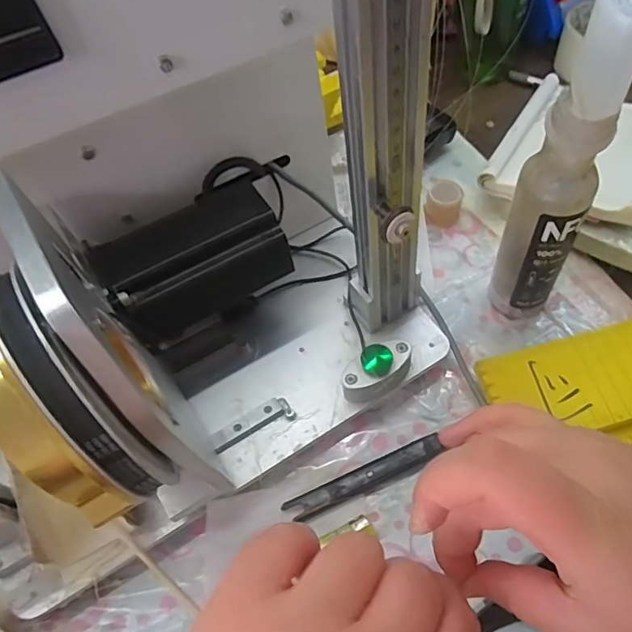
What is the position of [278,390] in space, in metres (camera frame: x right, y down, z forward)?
(-0.027, 0.059, 0.386)

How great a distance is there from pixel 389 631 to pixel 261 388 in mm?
263

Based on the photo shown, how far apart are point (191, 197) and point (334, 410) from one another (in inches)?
7.19

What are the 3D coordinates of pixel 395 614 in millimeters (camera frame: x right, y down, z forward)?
(24, 93, 141)

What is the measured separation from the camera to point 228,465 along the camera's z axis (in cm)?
35.7

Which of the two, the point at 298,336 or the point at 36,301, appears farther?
the point at 298,336

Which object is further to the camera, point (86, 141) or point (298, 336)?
point (298, 336)

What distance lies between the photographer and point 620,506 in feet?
0.416

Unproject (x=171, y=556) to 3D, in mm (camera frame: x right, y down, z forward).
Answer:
(-101, 170, 348)

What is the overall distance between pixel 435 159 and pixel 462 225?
8.9cm

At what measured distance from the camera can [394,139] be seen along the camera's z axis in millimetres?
273

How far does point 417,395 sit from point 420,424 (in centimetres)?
2.7

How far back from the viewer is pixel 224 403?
0.384 meters

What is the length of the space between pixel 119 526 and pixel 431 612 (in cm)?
25.6

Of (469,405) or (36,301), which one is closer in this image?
(36,301)

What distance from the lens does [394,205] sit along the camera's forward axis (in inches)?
12.18

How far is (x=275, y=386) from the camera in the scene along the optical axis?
389 mm

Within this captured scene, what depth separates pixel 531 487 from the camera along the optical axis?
0.417ft

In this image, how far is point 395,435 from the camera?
14.78 inches

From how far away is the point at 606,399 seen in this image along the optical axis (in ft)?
1.122

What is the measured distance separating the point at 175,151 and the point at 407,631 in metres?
0.332

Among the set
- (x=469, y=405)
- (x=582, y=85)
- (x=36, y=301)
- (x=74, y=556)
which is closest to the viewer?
(x=36, y=301)

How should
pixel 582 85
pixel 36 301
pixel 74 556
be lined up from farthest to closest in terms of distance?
pixel 74 556 → pixel 582 85 → pixel 36 301
